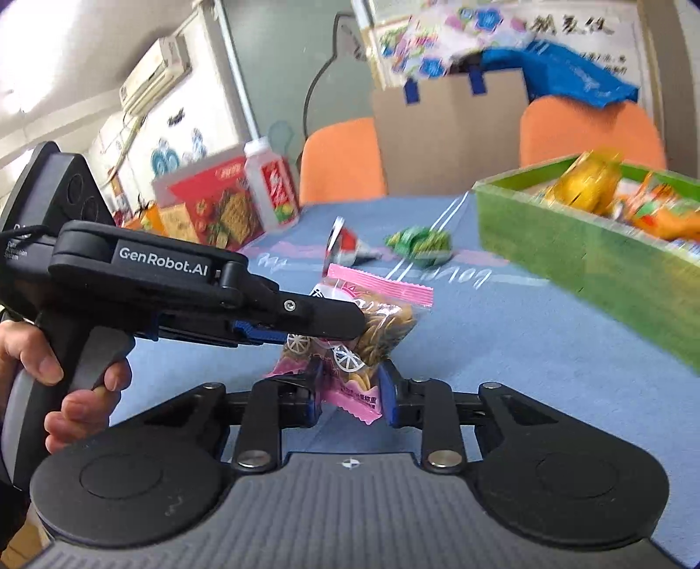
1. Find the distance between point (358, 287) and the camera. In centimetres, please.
Roughly 14.3 centimetres.
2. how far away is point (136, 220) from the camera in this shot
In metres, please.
The camera is 2.241 metres from point (136, 220).
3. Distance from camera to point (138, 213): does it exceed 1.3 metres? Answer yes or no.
Yes
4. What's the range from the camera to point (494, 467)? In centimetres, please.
Roughly 5.1 centimetres.
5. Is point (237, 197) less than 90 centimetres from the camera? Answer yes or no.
Yes
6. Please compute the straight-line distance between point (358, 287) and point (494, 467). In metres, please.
Roughly 0.101 metres in a straight line.
